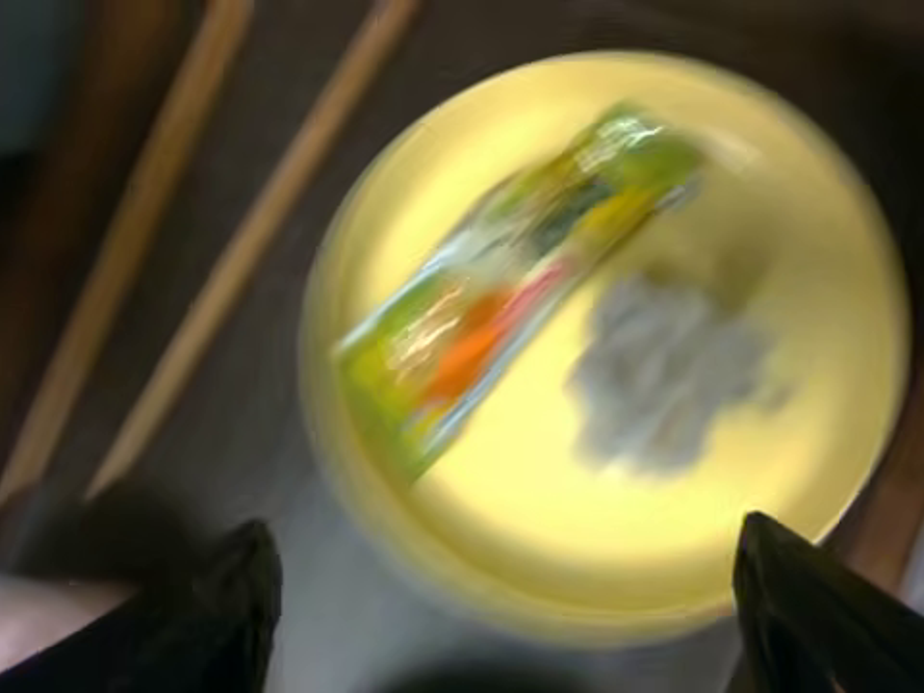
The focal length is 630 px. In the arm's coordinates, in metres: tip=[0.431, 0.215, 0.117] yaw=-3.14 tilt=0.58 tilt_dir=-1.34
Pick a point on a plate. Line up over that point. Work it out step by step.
Plate: at (584, 555)
Going straight down, the gripper lands at: (547, 494)
Offset right in the picture ≈ 0.012 m
Offset up in the picture ≈ -0.019 m
Picture right, in the arm's axes = (cos(yaw), sin(yaw)) = (cos(-3.14), sin(-3.14)) = (-1.000, -0.002)
Picture up, in the arm's axes = (-sin(yaw), cos(yaw)) = (0.002, -1.000)
Move = offset right * picture right + offset up * picture up = 0.012 * (-1.000, -0.002) + (-0.019) * (0.002, -1.000) = (-0.012, 0.019) m
Target = tip + move = (0.431, 0.215) + (-0.012, 0.019) = (0.419, 0.234) m
Length of the move = sqrt((-0.012)^2 + 0.019^2) = 0.022 m
Lined up before moving (within 0.02 m)? 0.022 >= 0.02, so no
